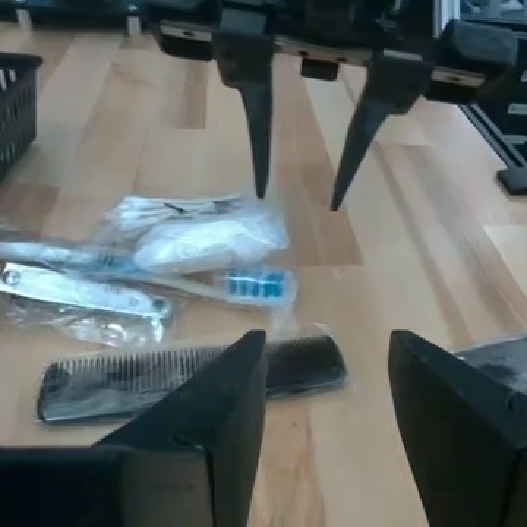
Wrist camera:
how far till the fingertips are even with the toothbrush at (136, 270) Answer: Only counting the approach direction, the toothbrush at (136, 270) is forward of the fingertip plane by 11.3 cm.
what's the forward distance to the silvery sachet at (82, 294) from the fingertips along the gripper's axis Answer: The approach depth from the fingertips to the silvery sachet at (82, 294) is about 11.1 cm.
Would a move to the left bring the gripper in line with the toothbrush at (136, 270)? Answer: yes
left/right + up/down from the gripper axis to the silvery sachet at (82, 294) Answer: The in-plane displacement from the gripper axis to the silvery sachet at (82, 294) amounts to 11.1 cm left and 3.4 cm down.
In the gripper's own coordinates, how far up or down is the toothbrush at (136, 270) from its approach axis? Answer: The gripper's vertical error to the toothbrush at (136, 270), expressed in its own frame, is 2.2 cm down.
